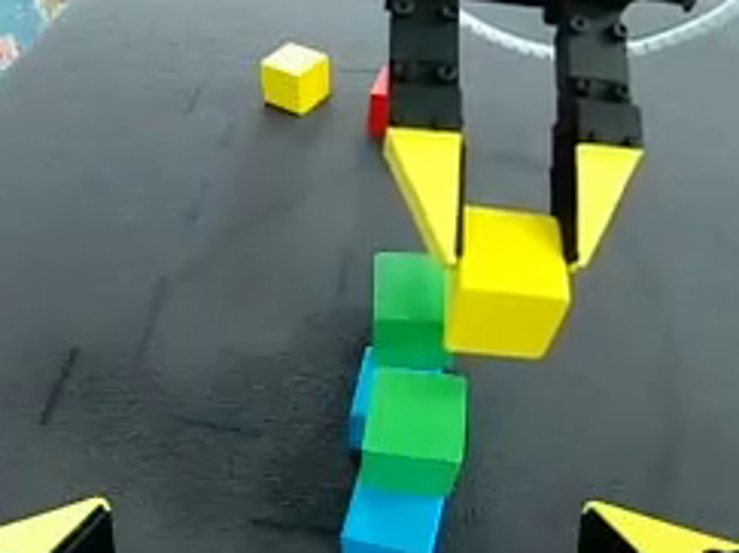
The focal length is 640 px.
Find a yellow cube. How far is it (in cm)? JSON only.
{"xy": [512, 271], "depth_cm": 17.1}
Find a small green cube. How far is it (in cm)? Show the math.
Position in the image: (418, 414)
Endpoints: (407, 494), (423, 373)
Size in the image = √((423 - 407)² + (494 - 373)²) = 122 px
Actual size ≈ 3.9 cm
Distance from the camera = focal length × actual size / size in the image = 640 × 3.9 / 122 = 20.5 cm
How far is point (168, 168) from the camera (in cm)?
35.8
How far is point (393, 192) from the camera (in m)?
0.342
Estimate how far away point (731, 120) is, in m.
0.396
